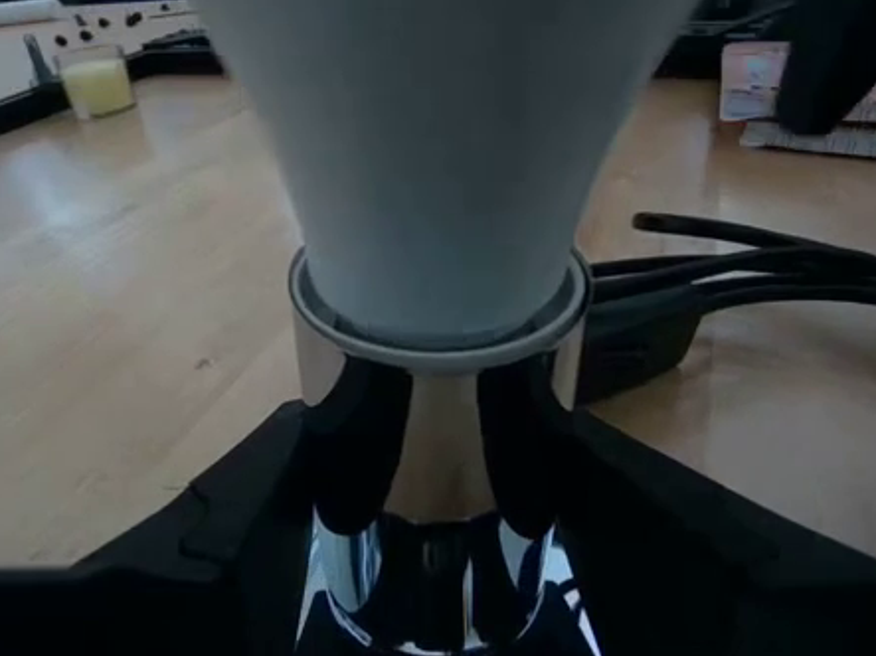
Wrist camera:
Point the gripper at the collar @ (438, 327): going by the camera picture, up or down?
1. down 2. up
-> 2.
